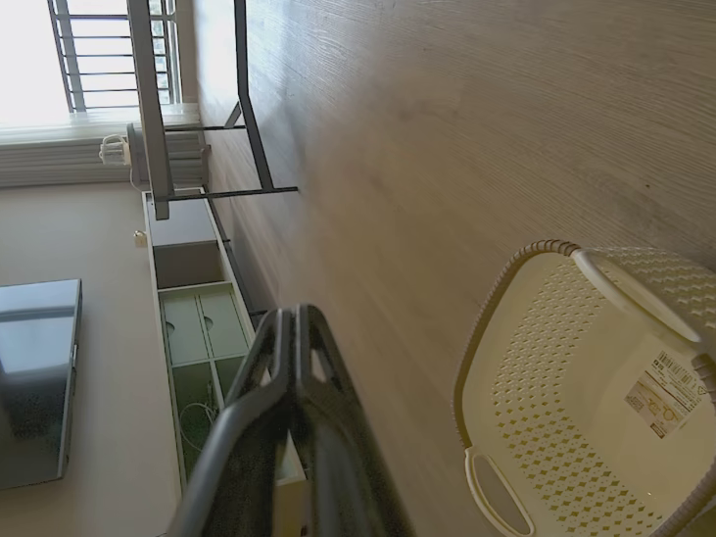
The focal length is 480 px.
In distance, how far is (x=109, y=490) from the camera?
5.455 feet

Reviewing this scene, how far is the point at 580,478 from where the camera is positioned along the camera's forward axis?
0.587 m

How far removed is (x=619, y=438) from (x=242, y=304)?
1.548 metres

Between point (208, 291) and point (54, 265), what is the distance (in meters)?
1.340

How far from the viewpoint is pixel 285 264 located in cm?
181.1

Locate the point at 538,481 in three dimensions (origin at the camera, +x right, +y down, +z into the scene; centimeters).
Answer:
(19.4, 23.4, 57.8)

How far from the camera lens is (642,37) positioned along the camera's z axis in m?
0.505

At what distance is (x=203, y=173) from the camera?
352.7 centimetres

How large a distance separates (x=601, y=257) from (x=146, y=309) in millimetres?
2424

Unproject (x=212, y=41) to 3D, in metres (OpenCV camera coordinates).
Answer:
(-0.834, -1.302, 2.671)

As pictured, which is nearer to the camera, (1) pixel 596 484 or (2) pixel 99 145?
(1) pixel 596 484

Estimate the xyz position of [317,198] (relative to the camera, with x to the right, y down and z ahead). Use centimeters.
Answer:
(-11.9, -20.2, 142.8)

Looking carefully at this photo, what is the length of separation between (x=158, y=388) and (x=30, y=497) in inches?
23.75

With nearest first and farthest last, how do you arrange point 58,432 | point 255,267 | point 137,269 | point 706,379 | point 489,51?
1. point 706,379
2. point 489,51
3. point 58,432
4. point 255,267
5. point 137,269

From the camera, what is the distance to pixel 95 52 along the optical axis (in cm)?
326.3

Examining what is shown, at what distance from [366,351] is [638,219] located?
0.773 m

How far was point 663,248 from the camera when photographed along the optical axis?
0.521 metres

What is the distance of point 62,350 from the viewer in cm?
199.0

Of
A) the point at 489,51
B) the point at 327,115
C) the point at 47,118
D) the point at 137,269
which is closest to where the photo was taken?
the point at 489,51

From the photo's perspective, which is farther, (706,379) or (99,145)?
(99,145)

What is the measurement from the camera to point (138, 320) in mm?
2378

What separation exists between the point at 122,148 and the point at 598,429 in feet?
11.350

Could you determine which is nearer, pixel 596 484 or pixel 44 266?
pixel 596 484
